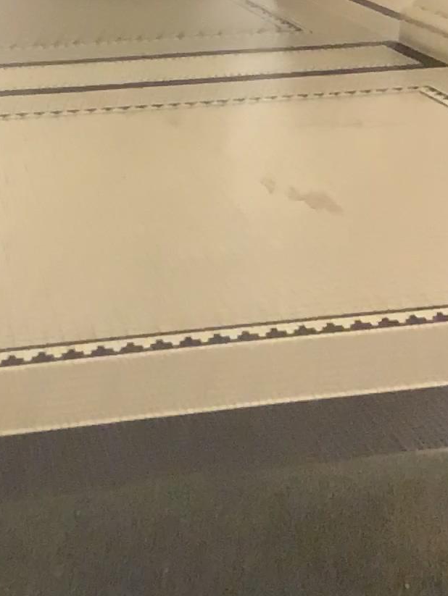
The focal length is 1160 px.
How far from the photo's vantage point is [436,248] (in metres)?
3.80

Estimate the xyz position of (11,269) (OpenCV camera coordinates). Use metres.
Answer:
(-0.65, -0.08, 3.56)

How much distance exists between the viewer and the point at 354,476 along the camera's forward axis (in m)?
2.61

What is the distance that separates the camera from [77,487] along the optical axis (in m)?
2.54

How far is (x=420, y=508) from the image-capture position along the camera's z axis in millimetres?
2490

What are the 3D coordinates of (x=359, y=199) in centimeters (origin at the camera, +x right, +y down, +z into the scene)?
(48, -35, 416)

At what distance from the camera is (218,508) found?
8.17ft

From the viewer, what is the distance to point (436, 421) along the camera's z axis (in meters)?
2.83

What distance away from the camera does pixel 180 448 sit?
270cm

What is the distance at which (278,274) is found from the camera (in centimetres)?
358

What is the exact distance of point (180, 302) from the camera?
3387 millimetres
